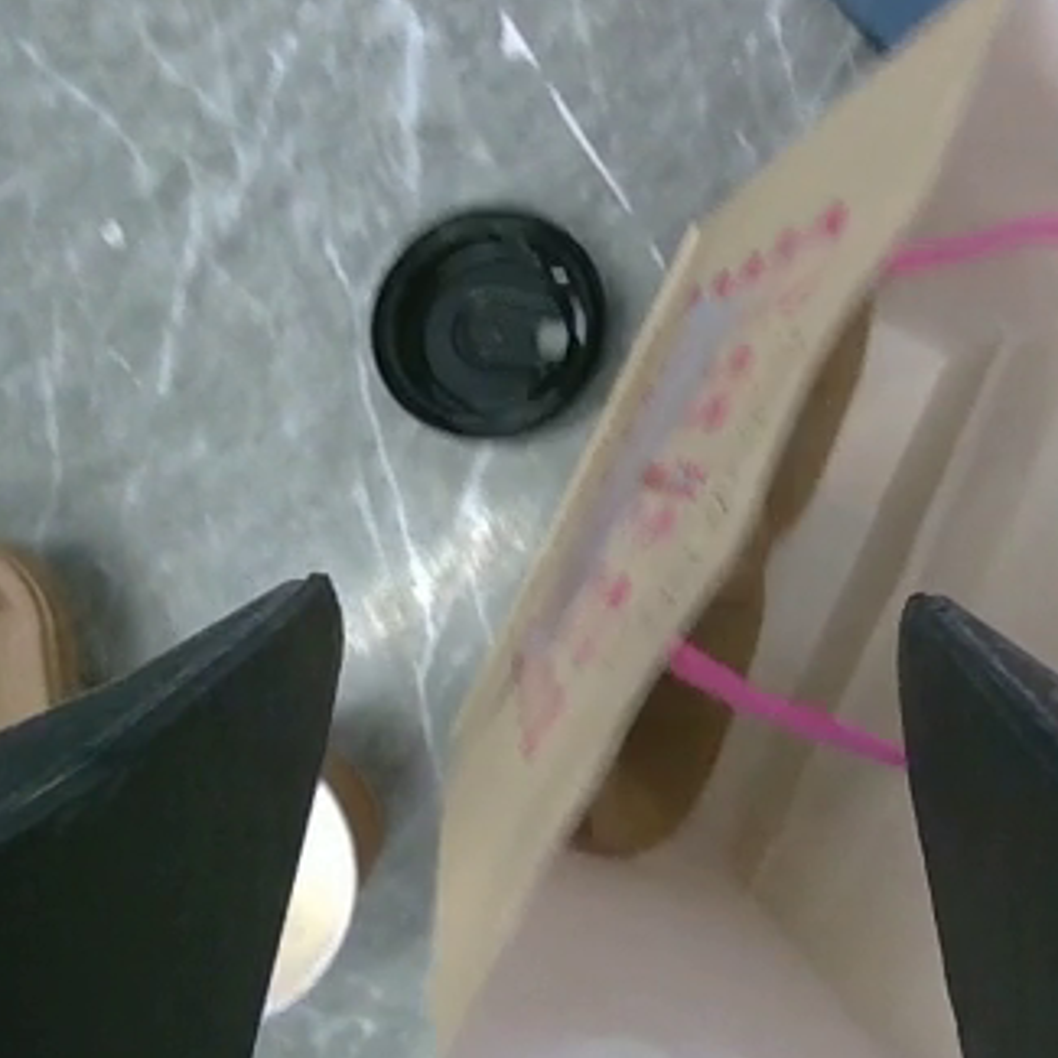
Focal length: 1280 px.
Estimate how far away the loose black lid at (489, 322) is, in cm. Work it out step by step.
Actual size ≈ 8.8 cm
Edge pixels: (372, 322), (607, 322)
Apparent size = 607 - 372 = 235 px
Depth = focal length * actual size / apparent size = 1280 * 8.8 / 235 = 47.9 cm
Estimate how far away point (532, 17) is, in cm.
51.4
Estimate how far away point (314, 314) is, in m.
0.499
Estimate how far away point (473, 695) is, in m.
0.433
